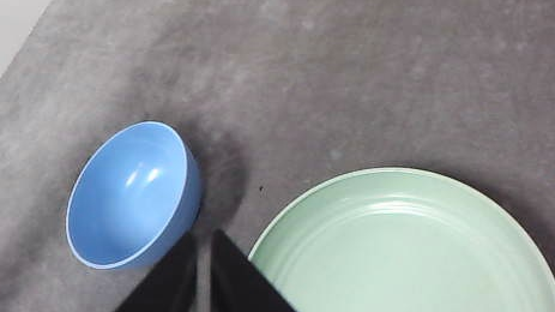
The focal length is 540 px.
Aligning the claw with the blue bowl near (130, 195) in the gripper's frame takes 6.9 centimetres left and 18.3 centimetres down.
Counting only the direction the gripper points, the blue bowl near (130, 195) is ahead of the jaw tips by 35.3 centimetres.
